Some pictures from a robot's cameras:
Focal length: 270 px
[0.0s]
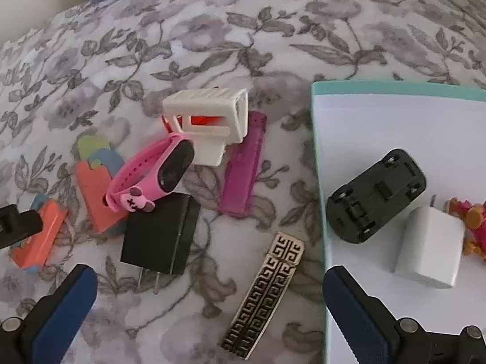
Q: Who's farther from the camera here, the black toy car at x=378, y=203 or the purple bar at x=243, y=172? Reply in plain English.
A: The purple bar is further.
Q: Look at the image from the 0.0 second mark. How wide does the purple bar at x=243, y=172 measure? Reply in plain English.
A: Something like 2.2 centimetres.
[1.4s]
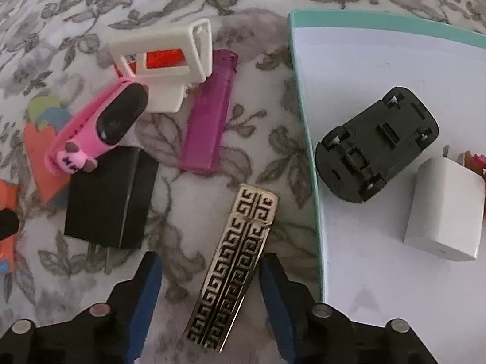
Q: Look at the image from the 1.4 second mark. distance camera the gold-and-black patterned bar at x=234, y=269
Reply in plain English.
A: 11.9 centimetres or so.
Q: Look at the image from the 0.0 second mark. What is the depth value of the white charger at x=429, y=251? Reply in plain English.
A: Depth: 11.5 centimetres.
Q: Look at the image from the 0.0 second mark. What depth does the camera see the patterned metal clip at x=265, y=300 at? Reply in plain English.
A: About 14.6 centimetres.
